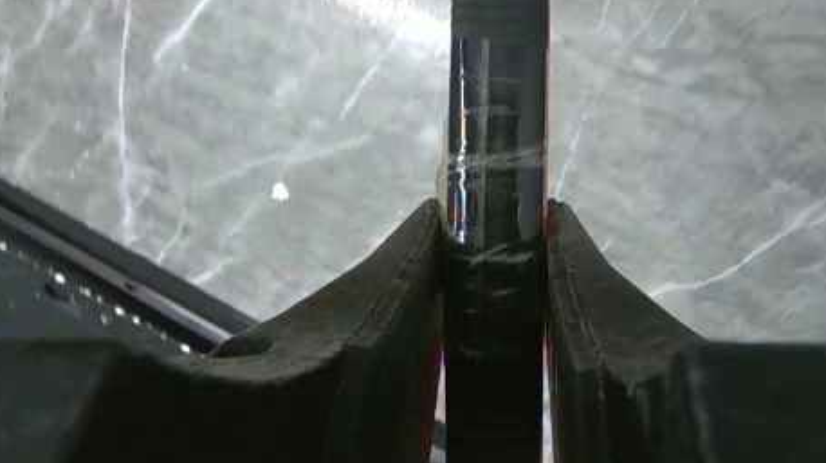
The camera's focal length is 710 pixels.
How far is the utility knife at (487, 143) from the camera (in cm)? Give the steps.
Actual size ≈ 1.7 cm
Edges: (446, 143), (545, 144)
Size in pixels = √((545 - 446)² + (144 - 143)²) = 99 px
Distance from the camera = focal length × actual size / size in pixels = 710 × 1.7 / 99 = 12.2 cm
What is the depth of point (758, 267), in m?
0.268
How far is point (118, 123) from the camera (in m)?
0.332
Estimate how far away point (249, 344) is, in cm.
7.6
